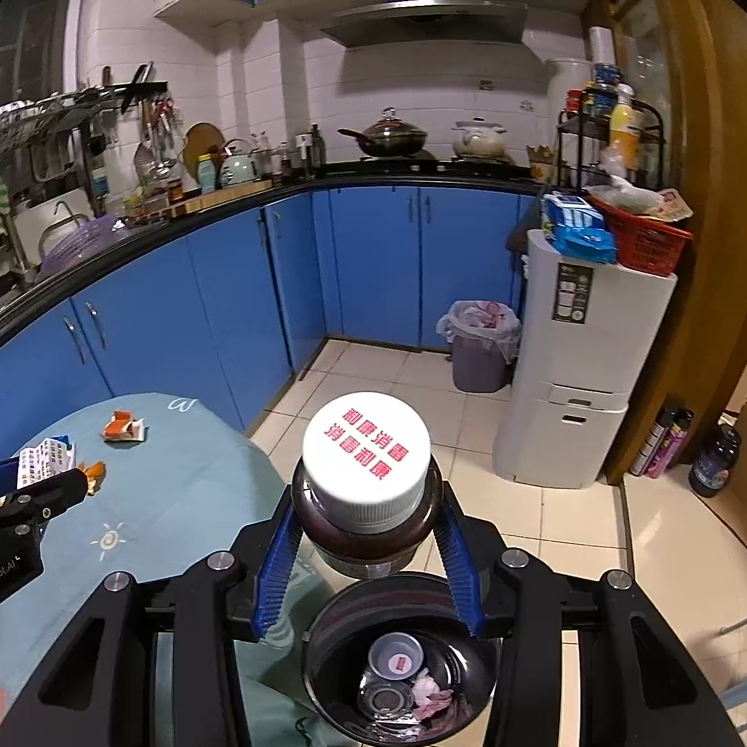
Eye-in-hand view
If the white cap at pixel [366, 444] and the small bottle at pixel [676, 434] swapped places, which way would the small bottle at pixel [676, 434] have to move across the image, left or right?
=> left
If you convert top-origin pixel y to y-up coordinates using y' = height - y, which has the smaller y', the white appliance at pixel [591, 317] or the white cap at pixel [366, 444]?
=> the white cap
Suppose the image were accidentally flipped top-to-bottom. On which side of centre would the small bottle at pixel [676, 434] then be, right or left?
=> right
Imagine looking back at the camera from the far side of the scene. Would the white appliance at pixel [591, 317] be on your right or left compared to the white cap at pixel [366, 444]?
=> left
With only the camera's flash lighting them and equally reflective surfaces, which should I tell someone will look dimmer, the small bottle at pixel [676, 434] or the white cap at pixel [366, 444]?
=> the small bottle
